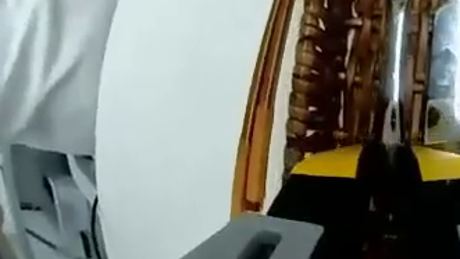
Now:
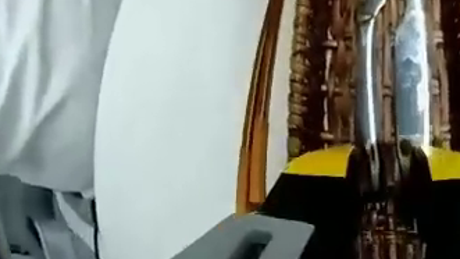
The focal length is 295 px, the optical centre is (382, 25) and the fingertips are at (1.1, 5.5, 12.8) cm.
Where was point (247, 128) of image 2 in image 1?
[249, 118]
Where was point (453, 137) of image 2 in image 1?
out of view
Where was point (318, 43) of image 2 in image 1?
[338, 23]
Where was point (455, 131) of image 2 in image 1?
out of view
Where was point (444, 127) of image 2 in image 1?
out of view
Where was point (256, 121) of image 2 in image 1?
[258, 112]
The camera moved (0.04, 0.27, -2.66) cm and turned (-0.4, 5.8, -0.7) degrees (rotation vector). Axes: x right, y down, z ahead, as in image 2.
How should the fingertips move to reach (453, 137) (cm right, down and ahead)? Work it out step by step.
Same point in image 1: out of view, so can't triangulate
Depth ≈ 14.3 cm
Right of the camera ≈ 3.7 cm
Down from the camera ≈ 5.8 cm
From the fingertips = (right, down, depth) − fingertips = (3.7, 5.8, 14.3) − (1.1, 5.5, 12.8) = (2.6, 0.3, 1.5) cm
Would the fingertips close on that exact spot? no
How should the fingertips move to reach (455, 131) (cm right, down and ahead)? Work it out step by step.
Same point in image 1: out of view, so can't triangulate
Depth ≈ 14.2 cm
Right of the camera ≈ 3.8 cm
Down from the camera ≈ 5.5 cm
From the fingertips = (right, down, depth) − fingertips = (3.8, 5.5, 14.2) − (1.1, 5.5, 12.8) = (2.7, 0.0, 1.4) cm
Would the fingertips close on that exact spot? maybe
